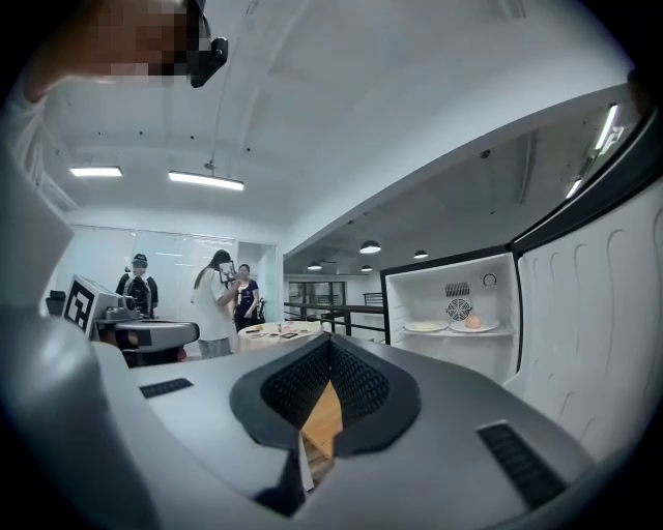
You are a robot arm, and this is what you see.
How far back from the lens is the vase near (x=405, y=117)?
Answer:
not in frame
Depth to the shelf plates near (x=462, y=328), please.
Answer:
355 mm
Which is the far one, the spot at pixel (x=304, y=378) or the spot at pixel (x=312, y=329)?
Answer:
the spot at pixel (x=312, y=329)
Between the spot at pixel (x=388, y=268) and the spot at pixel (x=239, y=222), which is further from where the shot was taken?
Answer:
the spot at pixel (x=239, y=222)
